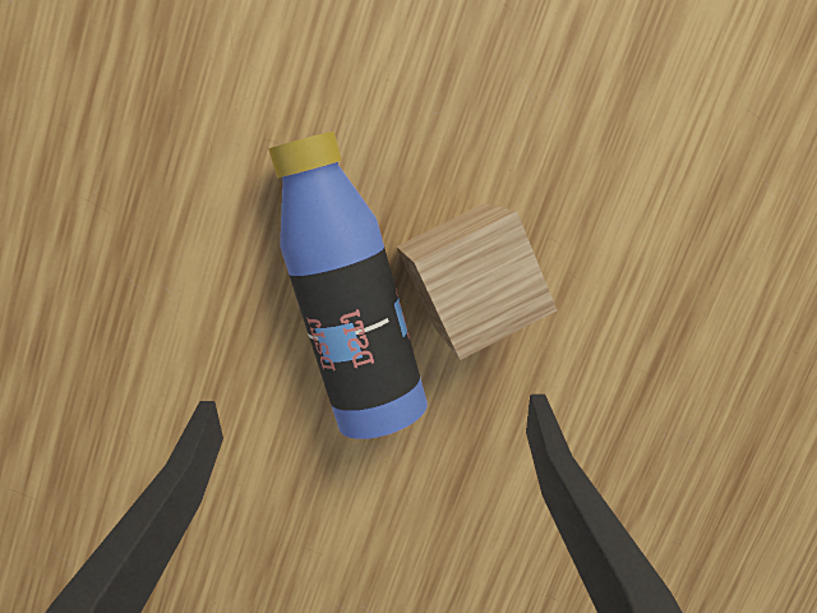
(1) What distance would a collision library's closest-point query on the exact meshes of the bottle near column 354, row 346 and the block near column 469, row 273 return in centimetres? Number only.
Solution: 0.8
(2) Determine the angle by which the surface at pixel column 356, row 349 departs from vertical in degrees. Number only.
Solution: 82
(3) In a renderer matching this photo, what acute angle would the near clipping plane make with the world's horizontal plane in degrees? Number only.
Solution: 17
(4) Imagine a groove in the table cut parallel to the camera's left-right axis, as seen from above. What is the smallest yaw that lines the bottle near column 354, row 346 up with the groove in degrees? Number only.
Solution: 75
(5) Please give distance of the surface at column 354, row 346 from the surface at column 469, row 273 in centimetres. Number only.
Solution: 6.1
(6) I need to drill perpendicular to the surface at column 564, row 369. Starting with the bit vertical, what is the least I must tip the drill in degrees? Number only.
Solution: 0
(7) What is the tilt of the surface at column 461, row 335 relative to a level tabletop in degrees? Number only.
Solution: 0
